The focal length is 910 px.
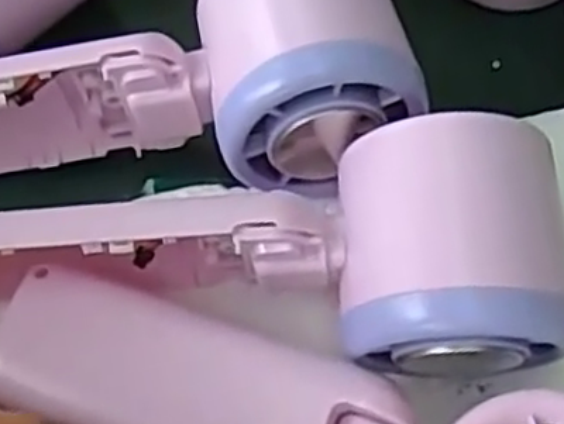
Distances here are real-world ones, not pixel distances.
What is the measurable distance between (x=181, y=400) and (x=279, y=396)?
25mm

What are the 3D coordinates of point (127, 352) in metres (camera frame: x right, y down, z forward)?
(-0.039, 0.035, 0.226)

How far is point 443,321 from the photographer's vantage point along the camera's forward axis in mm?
206

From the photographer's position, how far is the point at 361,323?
0.217 meters

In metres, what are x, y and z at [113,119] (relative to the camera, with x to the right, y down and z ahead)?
(-0.050, -0.028, 0.269)

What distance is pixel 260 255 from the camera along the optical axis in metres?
0.224

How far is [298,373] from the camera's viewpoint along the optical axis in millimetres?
218

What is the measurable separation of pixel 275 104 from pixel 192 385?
0.237ft

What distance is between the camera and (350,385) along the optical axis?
21.8 cm

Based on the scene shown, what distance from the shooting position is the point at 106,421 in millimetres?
223

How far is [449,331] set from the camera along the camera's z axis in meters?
0.207

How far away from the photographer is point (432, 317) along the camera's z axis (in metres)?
0.207

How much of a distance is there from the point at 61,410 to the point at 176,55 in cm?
9.8

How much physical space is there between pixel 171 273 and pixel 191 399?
0.049 m

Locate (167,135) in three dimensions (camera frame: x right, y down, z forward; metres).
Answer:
(-0.033, -0.022, 0.260)

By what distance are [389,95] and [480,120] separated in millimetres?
25

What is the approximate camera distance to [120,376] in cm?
22.4
